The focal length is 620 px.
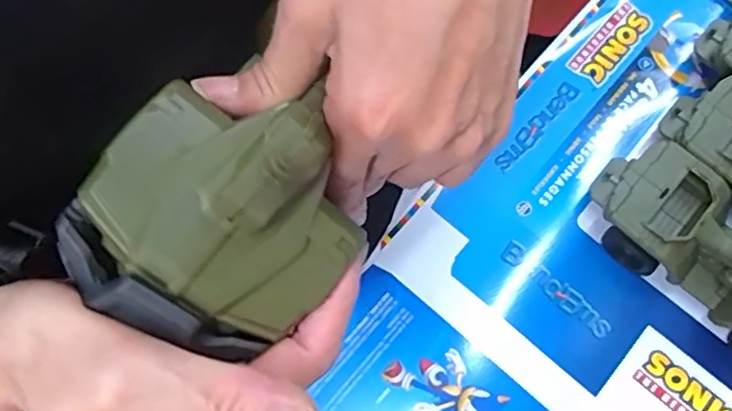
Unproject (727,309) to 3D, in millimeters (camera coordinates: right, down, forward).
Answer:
(254, 74, 411)

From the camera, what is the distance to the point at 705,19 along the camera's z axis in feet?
1.747

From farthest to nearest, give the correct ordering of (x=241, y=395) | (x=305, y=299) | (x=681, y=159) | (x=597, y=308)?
(x=597, y=308)
(x=681, y=159)
(x=305, y=299)
(x=241, y=395)

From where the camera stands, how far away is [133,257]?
0.193 meters

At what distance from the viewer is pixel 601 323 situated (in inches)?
18.05

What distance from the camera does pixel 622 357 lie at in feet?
1.475

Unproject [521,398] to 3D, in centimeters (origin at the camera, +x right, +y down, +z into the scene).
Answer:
(11.4, 14.0, 44.9)

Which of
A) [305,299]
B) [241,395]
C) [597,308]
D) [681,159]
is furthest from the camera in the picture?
[597,308]

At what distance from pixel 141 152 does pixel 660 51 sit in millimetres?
472

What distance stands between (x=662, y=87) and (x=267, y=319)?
44.2 centimetres

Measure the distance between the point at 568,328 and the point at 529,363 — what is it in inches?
1.60

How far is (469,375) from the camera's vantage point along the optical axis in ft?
1.507

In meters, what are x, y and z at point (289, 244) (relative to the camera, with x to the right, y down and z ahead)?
(-0.023, 0.012, 0.205)

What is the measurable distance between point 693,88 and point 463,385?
0.317m

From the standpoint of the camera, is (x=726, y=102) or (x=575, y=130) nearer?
(x=726, y=102)

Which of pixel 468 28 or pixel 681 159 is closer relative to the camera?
pixel 468 28

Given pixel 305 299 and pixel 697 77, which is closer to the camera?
pixel 305 299

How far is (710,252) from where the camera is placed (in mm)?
413

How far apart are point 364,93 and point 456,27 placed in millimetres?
36

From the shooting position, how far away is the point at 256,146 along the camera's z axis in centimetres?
19.4

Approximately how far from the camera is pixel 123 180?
0.631ft

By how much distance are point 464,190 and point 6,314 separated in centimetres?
36.4

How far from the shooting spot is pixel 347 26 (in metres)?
0.192
